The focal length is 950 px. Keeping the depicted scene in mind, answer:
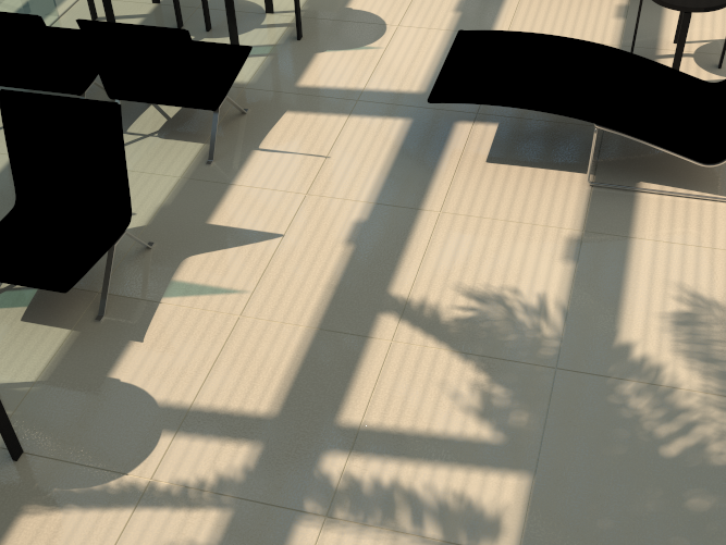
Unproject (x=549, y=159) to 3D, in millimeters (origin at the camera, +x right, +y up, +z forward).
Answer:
(1146, 684, 6034)

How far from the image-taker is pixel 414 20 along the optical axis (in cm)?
758

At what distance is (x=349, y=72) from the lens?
22.9ft

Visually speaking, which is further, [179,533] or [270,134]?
[270,134]

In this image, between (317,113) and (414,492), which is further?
(317,113)

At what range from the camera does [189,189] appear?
5.91 meters

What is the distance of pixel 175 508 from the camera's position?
4001mm

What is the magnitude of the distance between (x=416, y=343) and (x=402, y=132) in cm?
200

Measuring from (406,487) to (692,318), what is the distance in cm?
182

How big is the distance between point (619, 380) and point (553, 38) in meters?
2.61

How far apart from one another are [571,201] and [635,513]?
89.0 inches

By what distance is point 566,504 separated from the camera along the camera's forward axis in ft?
13.0

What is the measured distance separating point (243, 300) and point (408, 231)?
3.50 feet

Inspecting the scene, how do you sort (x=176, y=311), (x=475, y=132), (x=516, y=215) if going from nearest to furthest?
1. (x=176, y=311)
2. (x=516, y=215)
3. (x=475, y=132)

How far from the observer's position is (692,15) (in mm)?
7477

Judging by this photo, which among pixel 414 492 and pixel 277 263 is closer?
pixel 414 492

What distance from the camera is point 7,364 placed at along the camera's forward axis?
4.74m

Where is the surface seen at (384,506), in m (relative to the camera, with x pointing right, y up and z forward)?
(0.09, -1.00, 3.98)

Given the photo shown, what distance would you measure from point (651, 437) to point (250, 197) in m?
2.79

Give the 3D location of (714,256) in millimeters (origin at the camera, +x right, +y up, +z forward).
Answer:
(1903, 81, 5243)

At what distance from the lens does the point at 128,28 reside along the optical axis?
5.67 meters

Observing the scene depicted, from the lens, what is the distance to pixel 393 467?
4.15m

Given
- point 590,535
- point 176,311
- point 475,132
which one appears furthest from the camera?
point 475,132
